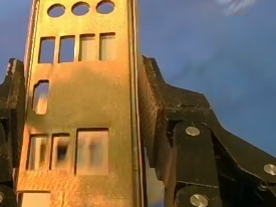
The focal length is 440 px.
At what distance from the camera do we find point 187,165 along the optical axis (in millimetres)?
116

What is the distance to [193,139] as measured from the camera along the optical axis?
126mm

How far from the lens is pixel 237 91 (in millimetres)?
294

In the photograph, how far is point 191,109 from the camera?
0.461 ft

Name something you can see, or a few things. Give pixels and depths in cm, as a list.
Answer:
- silver punched plate [82, 123]: 16.0 cm

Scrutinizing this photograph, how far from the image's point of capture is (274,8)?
342 millimetres

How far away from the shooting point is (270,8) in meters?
0.34

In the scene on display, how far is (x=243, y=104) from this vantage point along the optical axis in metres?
0.29

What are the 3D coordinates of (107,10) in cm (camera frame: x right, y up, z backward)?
(-1.4, 4.3, -20.0)

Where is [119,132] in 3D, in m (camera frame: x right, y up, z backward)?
(-0.007, -0.010, -0.159)

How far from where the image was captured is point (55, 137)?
6.19 inches
